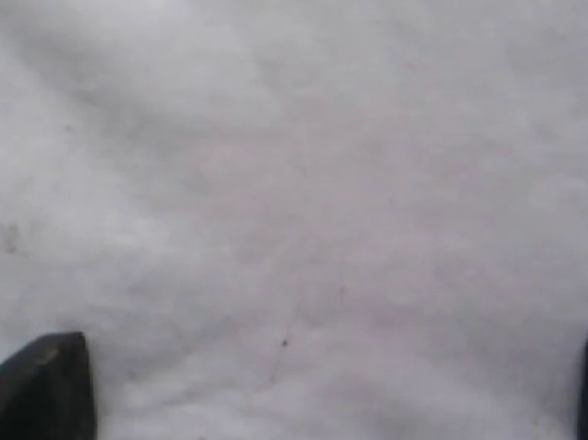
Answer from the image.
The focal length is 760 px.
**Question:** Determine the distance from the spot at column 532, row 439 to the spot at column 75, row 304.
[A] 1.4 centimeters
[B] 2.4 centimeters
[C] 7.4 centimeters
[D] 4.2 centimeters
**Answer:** C

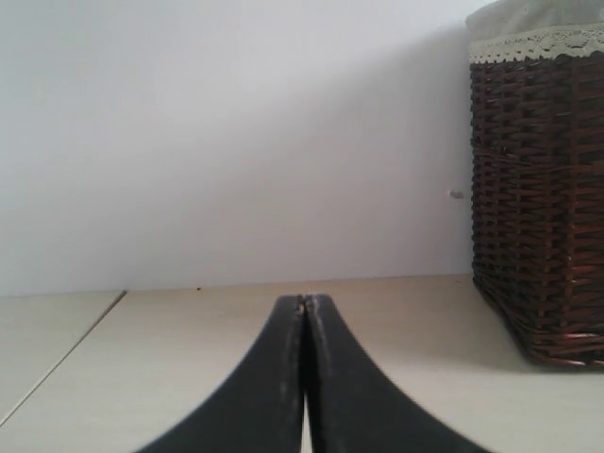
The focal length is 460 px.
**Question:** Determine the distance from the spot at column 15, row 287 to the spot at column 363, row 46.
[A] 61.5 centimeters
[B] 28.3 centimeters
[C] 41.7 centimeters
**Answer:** A

